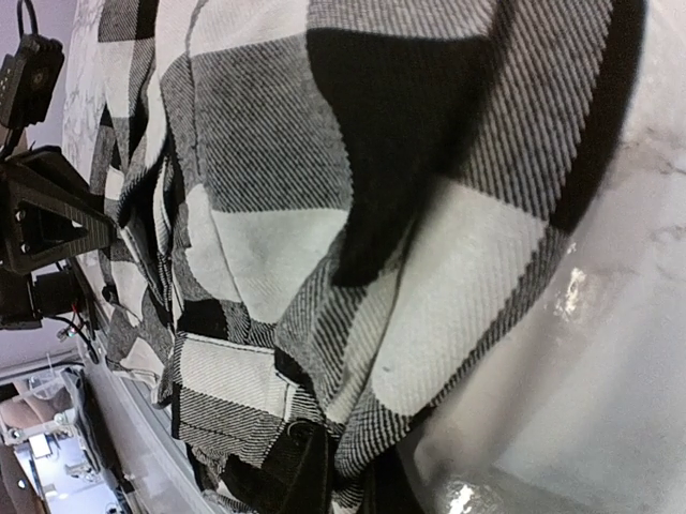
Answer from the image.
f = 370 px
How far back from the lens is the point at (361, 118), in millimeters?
58mm
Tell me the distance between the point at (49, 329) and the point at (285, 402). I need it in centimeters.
74.1cm
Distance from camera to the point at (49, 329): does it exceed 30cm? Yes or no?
Yes
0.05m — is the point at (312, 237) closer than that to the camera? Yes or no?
No
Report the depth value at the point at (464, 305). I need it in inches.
2.2in
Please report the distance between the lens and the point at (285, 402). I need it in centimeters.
9.6cm
